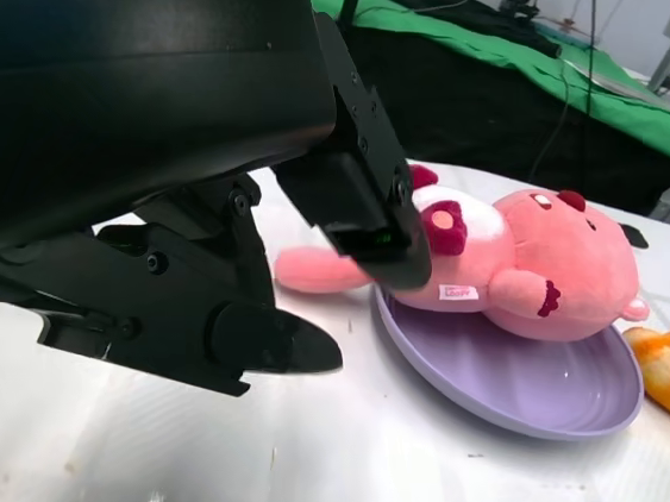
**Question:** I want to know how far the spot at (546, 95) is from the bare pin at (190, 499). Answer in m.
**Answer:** can't see any bare pin

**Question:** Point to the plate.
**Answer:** (528, 384)

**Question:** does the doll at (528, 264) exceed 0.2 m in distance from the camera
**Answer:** yes

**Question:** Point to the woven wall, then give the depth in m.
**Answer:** woven wall not visible

